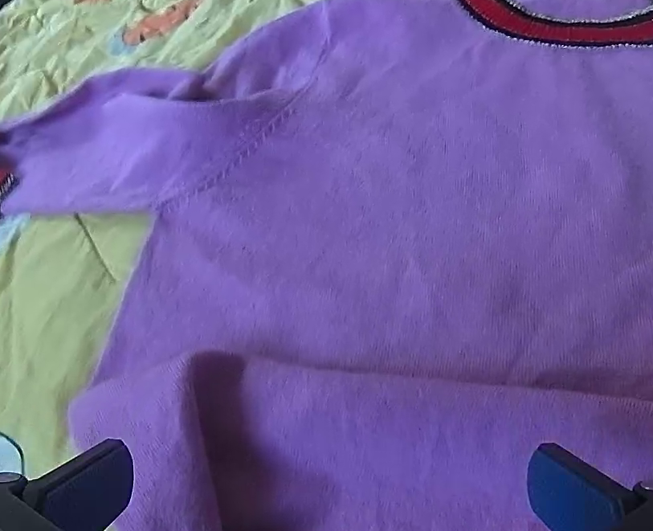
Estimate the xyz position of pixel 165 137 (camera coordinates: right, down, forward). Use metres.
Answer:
(-0.094, -0.075, 0.337)

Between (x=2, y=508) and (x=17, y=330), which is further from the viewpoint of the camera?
(x=17, y=330)

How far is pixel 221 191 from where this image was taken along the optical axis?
322 millimetres

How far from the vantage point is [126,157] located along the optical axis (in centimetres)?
35.9

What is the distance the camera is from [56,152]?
406 millimetres

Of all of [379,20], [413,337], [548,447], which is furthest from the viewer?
[379,20]

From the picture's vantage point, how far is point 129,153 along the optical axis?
1.176ft

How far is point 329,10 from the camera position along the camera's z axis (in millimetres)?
397

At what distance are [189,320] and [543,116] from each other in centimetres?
20.9

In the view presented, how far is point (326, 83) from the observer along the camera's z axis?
36.2 cm

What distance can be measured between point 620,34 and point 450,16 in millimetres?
112

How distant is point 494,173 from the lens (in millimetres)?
284

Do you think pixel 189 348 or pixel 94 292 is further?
pixel 94 292

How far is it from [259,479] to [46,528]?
14.5cm

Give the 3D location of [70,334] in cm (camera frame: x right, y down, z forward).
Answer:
(-13.6, 3.5, 29.7)

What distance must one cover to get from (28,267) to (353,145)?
0.210 meters

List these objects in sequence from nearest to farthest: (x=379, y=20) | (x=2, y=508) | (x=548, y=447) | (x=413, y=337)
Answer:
(x=2, y=508), (x=548, y=447), (x=413, y=337), (x=379, y=20)

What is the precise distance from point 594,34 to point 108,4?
470 mm

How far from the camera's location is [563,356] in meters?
0.215

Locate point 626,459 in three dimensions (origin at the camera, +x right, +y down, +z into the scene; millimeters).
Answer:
(98, 62, 171)

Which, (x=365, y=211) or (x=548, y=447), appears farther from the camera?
(x=365, y=211)

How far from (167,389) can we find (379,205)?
0.136 meters

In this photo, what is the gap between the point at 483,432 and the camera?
0.194 m
